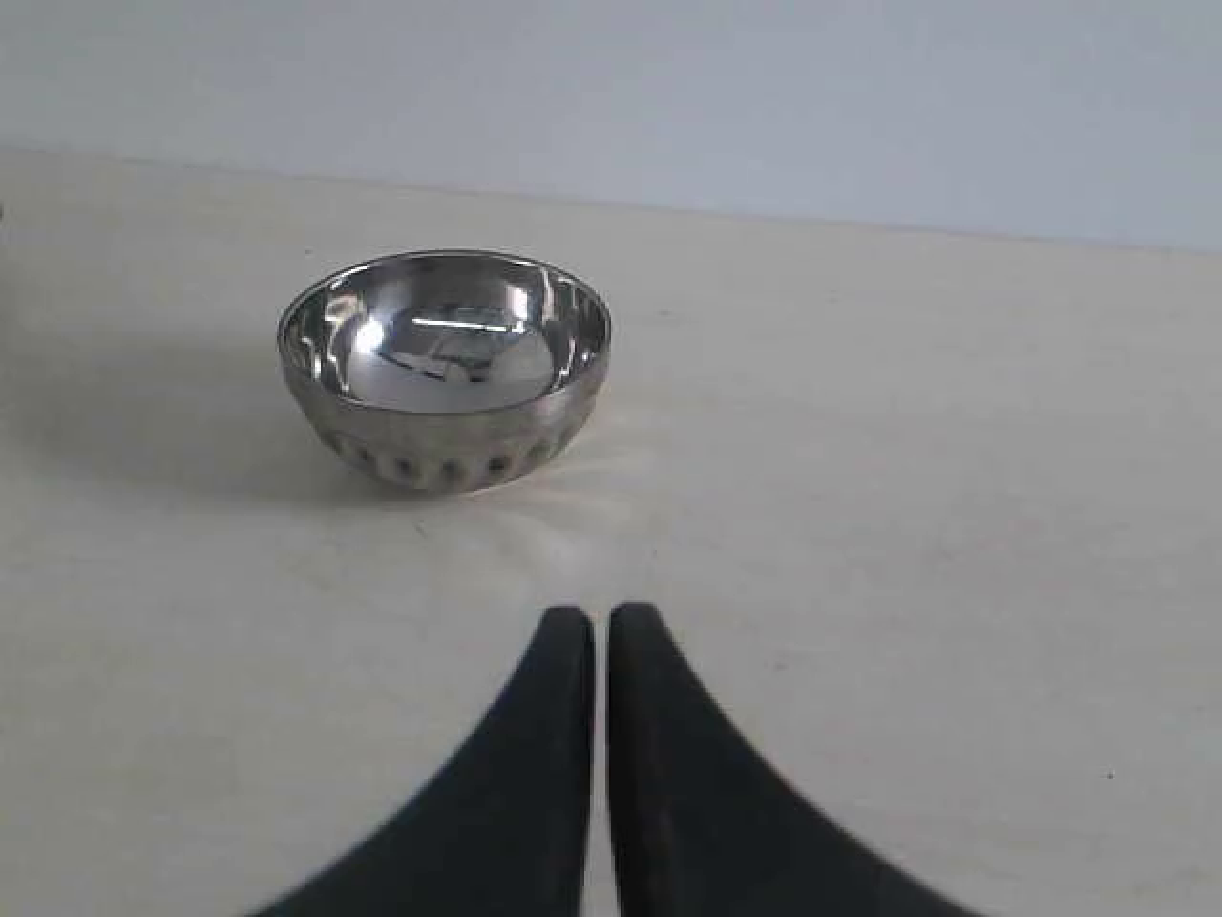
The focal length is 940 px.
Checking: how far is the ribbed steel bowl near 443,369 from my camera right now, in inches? The depth is 16.9 in.
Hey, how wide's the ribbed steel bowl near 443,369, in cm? 12.6 cm
